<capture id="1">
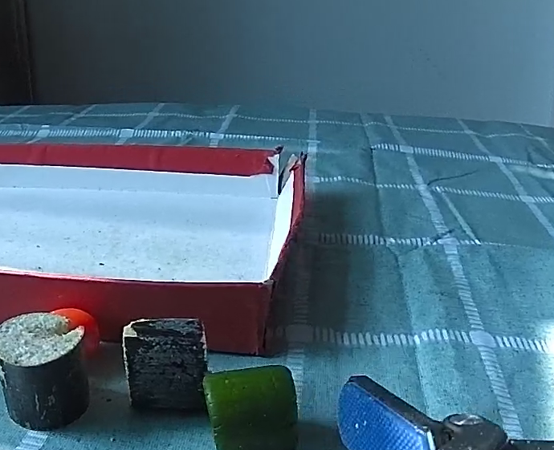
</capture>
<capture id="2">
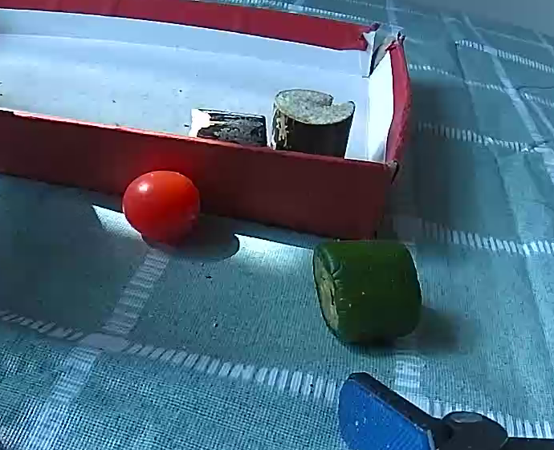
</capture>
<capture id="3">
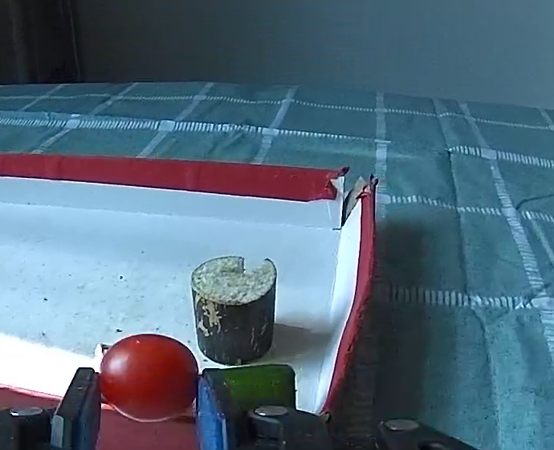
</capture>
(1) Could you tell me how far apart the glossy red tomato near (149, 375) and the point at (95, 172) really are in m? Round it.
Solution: Just about 0.24 m.
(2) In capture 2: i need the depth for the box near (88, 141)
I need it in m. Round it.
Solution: It's 0.22 m away.
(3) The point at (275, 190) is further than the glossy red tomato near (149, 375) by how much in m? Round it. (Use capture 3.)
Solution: It's 0.21 m deeper.
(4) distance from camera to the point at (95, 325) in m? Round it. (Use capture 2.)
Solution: Around 0.18 m.
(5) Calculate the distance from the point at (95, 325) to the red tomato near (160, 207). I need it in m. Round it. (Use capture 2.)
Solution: It's about 0.05 m.
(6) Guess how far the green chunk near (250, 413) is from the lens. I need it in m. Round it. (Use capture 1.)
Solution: Around 0.19 m.
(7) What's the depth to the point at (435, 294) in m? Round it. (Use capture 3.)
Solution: Estimated at 0.29 m.
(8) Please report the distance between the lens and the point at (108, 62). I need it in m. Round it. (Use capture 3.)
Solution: About 1.33 m.
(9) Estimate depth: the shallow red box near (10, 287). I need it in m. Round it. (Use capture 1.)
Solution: It's roughly 0.24 m from the lens.
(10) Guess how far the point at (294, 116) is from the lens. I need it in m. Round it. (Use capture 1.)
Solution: I'd estimate 0.67 m.
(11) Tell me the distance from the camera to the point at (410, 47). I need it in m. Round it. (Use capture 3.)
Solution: I'd say 1.06 m.
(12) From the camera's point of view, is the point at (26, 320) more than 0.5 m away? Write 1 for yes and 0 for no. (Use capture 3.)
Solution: 0
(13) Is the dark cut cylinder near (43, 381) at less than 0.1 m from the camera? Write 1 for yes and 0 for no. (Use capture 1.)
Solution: 0
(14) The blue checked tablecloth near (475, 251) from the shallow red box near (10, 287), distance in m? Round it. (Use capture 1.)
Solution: 0.26 m
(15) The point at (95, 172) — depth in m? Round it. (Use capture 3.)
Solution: Somewhere near 0.35 m.
